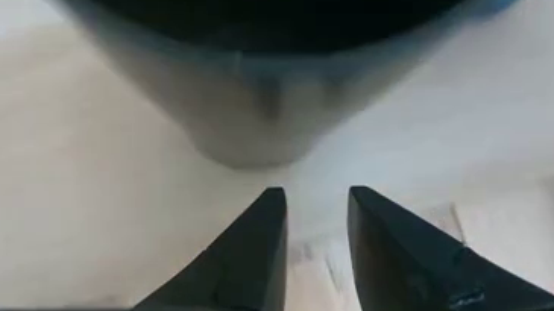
depth of the spot at pixel (x=141, y=126) ... 19.3 centimetres
farther from viewpoint the spot at pixel (x=82, y=73) vs the spot at pixel (x=248, y=301) ... The spot at pixel (x=82, y=73)
d(the spot at pixel (x=141, y=126), the spot at pixel (x=428, y=167)) ... 11.4 centimetres
nearest pick (the spot at pixel (x=428, y=167), the spot at pixel (x=462, y=232)) ... The spot at pixel (x=428, y=167)
